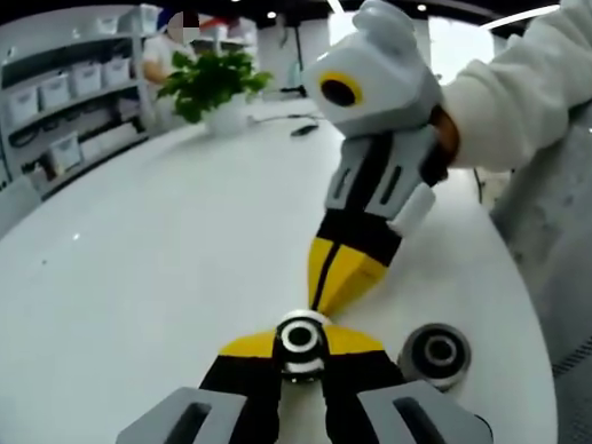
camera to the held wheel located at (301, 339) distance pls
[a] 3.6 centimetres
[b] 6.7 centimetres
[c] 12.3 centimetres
c

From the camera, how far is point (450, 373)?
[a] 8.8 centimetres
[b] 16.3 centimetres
a

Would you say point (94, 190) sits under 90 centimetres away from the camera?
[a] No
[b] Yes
b

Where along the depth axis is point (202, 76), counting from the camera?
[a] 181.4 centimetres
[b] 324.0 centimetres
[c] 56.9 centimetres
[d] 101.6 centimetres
c

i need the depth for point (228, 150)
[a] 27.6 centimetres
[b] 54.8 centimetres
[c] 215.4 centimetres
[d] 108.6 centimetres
b

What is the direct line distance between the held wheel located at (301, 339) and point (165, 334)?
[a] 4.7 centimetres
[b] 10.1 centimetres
b

